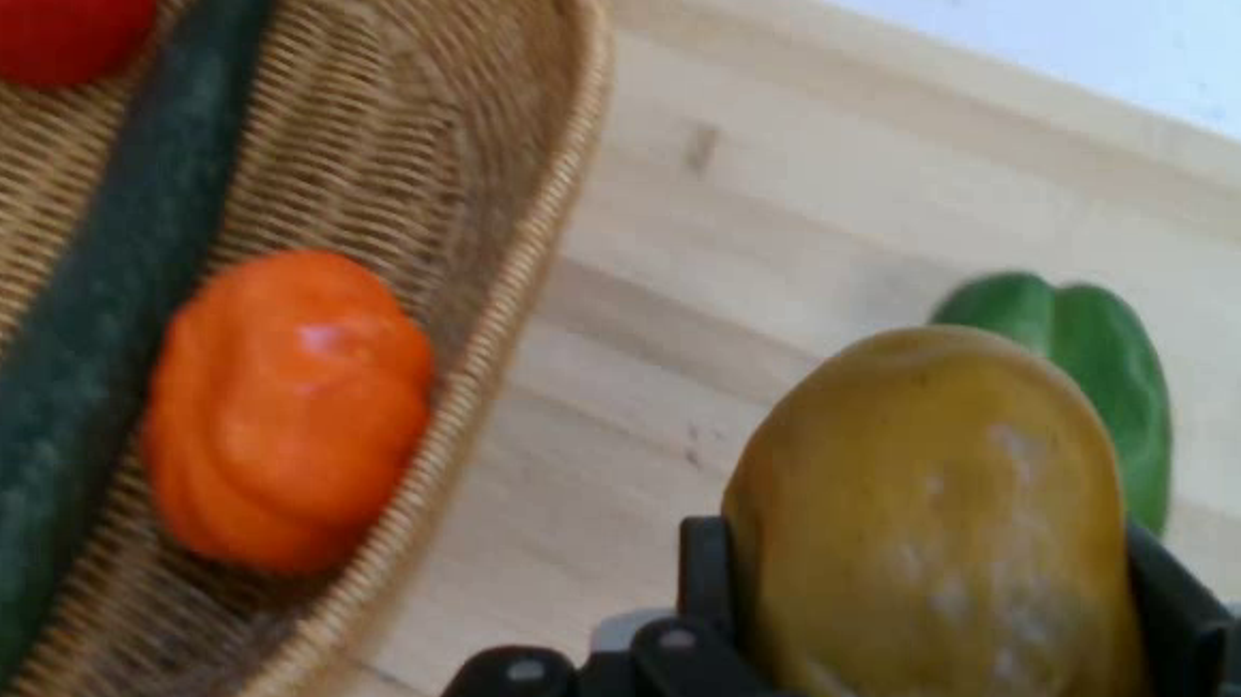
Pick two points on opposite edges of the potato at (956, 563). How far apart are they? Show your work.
Actual size ≈ 4.8 cm
Opposite edges: (738, 596), (1123, 538)
Apparent size = √((1123 − 738)² + (596 − 538)²) = 389 px
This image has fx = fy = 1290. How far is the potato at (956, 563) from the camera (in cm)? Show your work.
Distance = focal length × actual size ÷ apparent size = 1290 × 4.8 ÷ 389 = 15.9 cm
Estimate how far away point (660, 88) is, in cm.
45.0
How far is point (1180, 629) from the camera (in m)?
0.15
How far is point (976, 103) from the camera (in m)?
0.45
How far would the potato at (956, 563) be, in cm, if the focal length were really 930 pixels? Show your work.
Distance = focal length × actual size ÷ apparent size = 930 × 4.8 ÷ 389 = 11.5 cm
